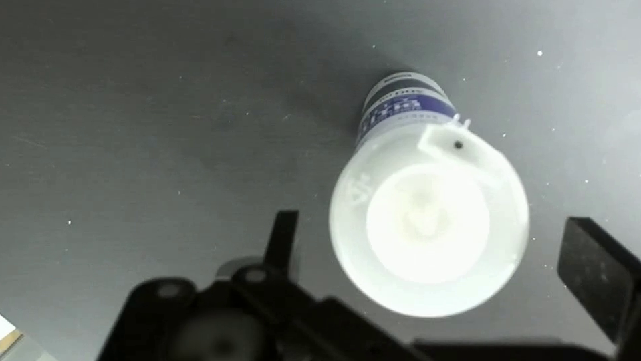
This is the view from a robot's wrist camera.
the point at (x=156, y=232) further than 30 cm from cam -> yes
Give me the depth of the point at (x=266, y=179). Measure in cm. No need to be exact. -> around 38 cm
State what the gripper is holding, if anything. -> The gripper does not appear to be holding anything.
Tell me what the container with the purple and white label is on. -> A grey surface
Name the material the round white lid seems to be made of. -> Translucent white plastic
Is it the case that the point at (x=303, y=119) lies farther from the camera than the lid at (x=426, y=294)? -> yes
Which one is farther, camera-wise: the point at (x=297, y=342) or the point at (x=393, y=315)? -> the point at (x=393, y=315)
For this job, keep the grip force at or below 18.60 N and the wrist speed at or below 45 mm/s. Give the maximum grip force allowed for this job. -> The maximum grip force allowed is 18.60 N.
